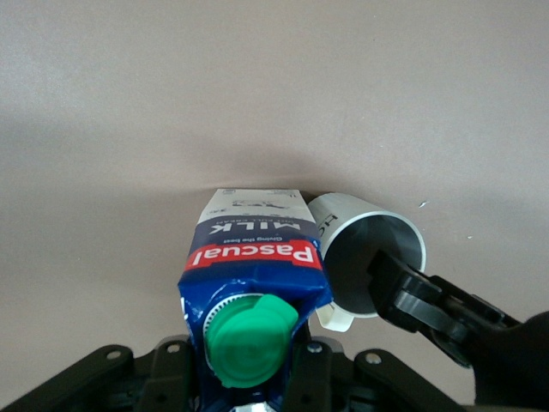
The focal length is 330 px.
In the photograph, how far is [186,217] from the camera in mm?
294

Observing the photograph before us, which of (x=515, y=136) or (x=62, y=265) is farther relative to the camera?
(x=515, y=136)

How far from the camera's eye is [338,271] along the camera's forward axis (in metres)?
0.282

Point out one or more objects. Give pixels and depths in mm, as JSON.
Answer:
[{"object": "cup", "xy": [365, 245], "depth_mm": 285}]

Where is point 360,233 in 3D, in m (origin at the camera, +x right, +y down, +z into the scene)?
(0.073, 0.021, 0.292)

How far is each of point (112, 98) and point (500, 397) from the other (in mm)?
315

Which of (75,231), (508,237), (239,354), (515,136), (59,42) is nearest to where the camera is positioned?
(239,354)

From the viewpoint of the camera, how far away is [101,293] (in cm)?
29.6

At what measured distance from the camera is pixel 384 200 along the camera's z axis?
320mm

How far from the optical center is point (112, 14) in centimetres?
25.5

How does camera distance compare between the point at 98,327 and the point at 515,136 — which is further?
the point at 515,136

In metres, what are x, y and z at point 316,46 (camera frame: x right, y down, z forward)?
(0.033, -0.139, 0.283)

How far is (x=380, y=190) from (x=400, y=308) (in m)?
0.149

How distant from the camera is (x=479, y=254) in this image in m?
0.349

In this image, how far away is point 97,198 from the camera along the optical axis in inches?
11.00

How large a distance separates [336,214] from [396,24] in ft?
0.608

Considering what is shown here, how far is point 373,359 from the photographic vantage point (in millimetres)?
109

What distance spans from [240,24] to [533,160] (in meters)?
0.317
